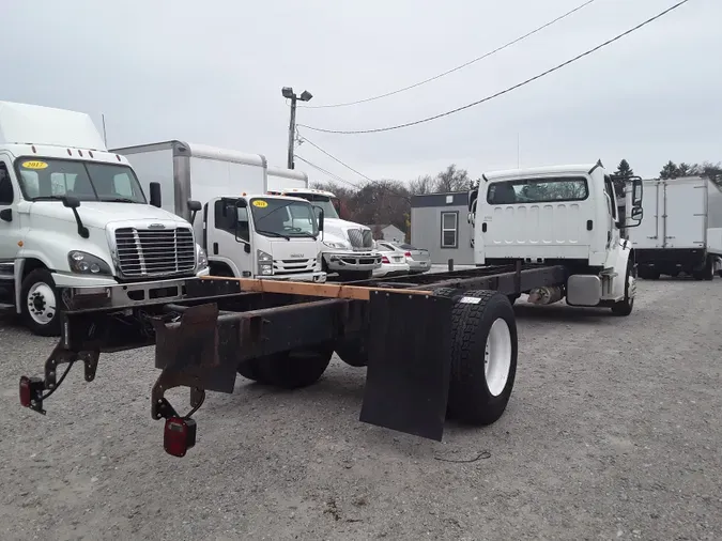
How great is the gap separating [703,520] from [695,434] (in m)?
1.38

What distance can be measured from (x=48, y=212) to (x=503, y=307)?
650 cm

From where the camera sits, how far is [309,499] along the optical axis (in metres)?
3.20

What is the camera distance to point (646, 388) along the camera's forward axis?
17.7 feet

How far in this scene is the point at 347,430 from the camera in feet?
13.9

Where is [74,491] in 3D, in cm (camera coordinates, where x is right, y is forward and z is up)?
(-166, 332, -128)

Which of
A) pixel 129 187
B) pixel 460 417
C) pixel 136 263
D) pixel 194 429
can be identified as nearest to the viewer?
pixel 194 429

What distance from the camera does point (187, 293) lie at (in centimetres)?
533

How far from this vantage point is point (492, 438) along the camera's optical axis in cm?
407

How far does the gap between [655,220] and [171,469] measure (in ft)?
67.1

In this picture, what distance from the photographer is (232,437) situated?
409 cm

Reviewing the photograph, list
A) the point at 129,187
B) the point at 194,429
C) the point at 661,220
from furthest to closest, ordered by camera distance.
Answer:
the point at 661,220 > the point at 129,187 > the point at 194,429

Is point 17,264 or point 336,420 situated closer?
point 336,420

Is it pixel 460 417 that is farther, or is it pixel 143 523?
pixel 460 417

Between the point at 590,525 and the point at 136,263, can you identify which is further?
the point at 136,263

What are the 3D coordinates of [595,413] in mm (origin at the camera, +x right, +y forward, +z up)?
(1906, 4660, -1162)

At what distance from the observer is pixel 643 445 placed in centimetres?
397

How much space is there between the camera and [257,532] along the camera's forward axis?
113 inches

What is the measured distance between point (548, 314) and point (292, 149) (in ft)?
60.1

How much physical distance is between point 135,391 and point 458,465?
3.16 meters

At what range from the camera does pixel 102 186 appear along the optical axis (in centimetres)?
887

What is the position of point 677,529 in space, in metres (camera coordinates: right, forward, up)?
(1.59, 2.88, -1.30)

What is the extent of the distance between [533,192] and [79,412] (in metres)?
7.54
